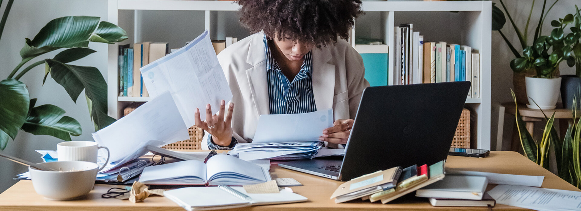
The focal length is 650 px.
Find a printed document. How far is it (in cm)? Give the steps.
Position in the image: (143, 130)
Edge pixels: (100, 152), (179, 113)
Size in pixels = sqrt((179 - 100)^2 + (152 - 113)^2) = 88 px
Physical size: about 24.3 cm
Depth = focal length * physical size / size in pixels = 650 * 24.3 / 88 = 179.5 cm
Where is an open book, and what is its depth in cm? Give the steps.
Position in the image: (207, 173)
Edge pixels: (142, 174), (267, 171)
Size in pixels = sqrt((267 - 142)^2 + (174 - 171)^2) = 125 px
Physical size: about 32.4 cm
Depth = focal length * physical size / size in pixels = 650 * 32.4 / 125 = 168.5 cm
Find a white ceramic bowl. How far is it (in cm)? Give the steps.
Position in the image: (64, 179)
Edge pixels: (32, 183), (96, 175)
Size in pixels = sqrt((96 - 32)^2 + (183 - 175)^2) = 64 px
Physical size: about 14.9 cm
Depth = focal length * physical size / size in pixels = 650 * 14.9 / 64 = 151.3 cm
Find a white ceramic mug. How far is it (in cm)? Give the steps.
Position in the image: (80, 152)
Edge pixels: (56, 149), (109, 154)
Size in pixels = sqrt((109 - 56)^2 + (154 - 149)^2) = 53 px
Physical size: about 13.8 cm
Depth = focal length * physical size / size in pixels = 650 * 13.8 / 53 = 169.2 cm
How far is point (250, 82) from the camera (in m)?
2.408
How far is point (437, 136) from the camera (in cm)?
176.0
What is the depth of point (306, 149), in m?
1.934
